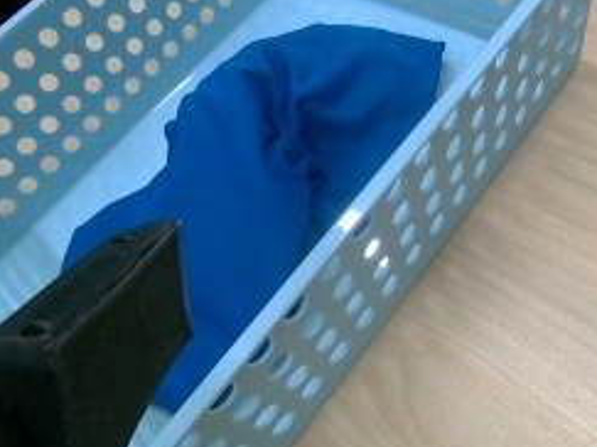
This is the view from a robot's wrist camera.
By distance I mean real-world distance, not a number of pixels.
Measured point to point, pixel (212,399) and pixel (590,200) are 6.5 inches apart.
Measured point to point, pixel (72,47) and pixel (357,384) are 8.3 inches apart.
Measured point to point, pixel (359,431) and pixel (526,295) are 3.2 inches apart.
For pixel (590,200) versus pixel (72,47), the deeper object is pixel (72,47).
Looking through the camera, pixel (212,399) is about 5.2 inches away.
The distance from the camera to pixel (357,384) is 8.0 inches.
The z-distance from the camera to pixel (524,418) is 7.0 inches.
